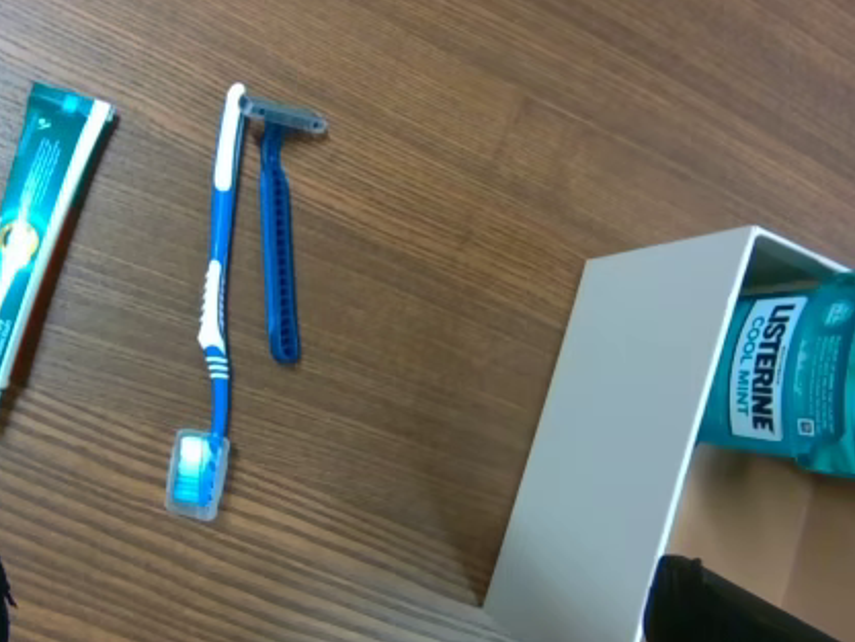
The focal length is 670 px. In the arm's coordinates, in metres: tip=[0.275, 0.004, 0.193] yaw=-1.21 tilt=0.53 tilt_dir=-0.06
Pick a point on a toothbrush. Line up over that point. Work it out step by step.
Toothbrush: at (199, 456)
Where the gripper would land: (219, 440)
Offset right in the picture: about -0.008 m
Offset up in the picture: about -0.007 m
Picture right, in the arm's axes = (cos(yaw), sin(yaw)) = (cos(-1.21), sin(-1.21)) = (0.353, -0.936)
Picture up, in the arm's axes = (-sin(yaw), cos(yaw)) = (0.936, 0.353)
Move = offset right * picture right + offset up * picture up = -0.008 * (0.353, -0.936) + (-0.007) * (0.936, 0.353) = (-0.009, 0.005) m
Goal = tip + move = (0.275, 0.004) + (-0.009, 0.005) = (0.266, 0.009) m
Length of the move = sqrt((-0.009)^2 + 0.005^2) = 0.010 m
Lined up already (within 0.02 m)? 0.010 < 0.02, so yes
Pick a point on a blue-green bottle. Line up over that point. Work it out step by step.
Blue-green bottle: at (851, 364)
Where the gripper would land: (219, 440)
Offset right in the picture: about 0.202 m
Offset up in the picture: about 0.035 m
Picture right, in the arm's axes = (cos(yaw), sin(yaw)) = (cos(-1.21), sin(-1.21)) = (0.353, -0.936)
Picture up, in the arm's axes = (-sin(yaw), cos(yaw)) = (0.936, 0.353)
Move = offset right * picture right + offset up * picture up = 0.202 * (0.353, -0.936) + 0.035 * (0.936, 0.353) = (0.104, -0.177) m
Goal = tip + move = (0.275, 0.004) + (0.104, -0.177) = (0.379, -0.173) m
Length of the move = sqrt(0.104^2 + (-0.177)^2) = 0.205 m
Lined up already (within 0.02 m)? 0.205 >= 0.02, so no
